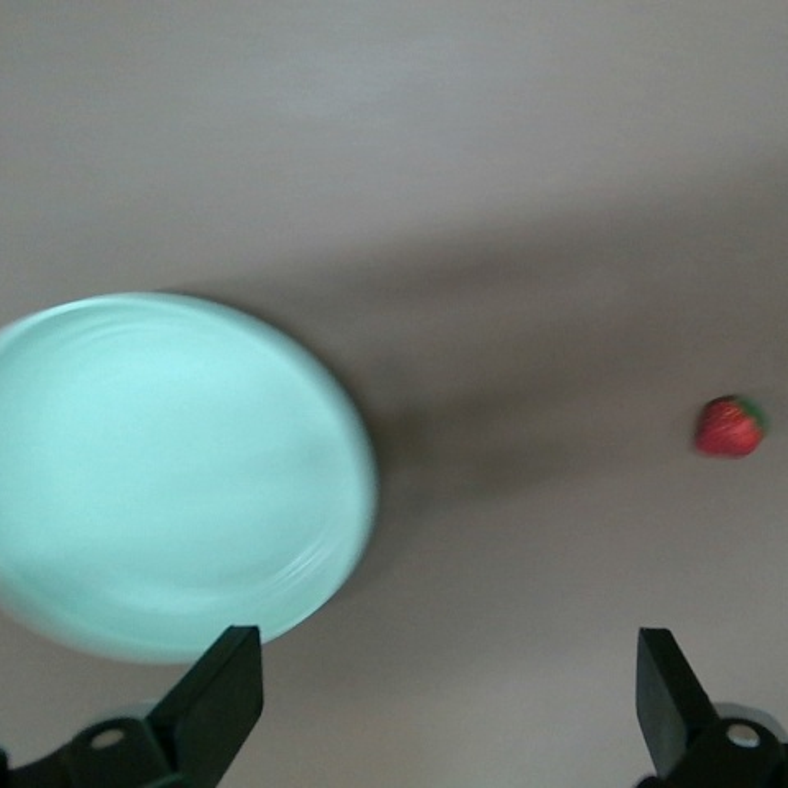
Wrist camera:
What is the fingertip distance to the strawberry?
(A) 50.9 centimetres
(B) 23.4 centimetres
(C) 10.8 centimetres
(D) 110.8 centimetres
=> (B) 23.4 centimetres
I want to know the distance between the gripper fingertips and the mint-green plate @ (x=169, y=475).
(A) 49.5 centimetres
(B) 23.2 centimetres
=> (B) 23.2 centimetres
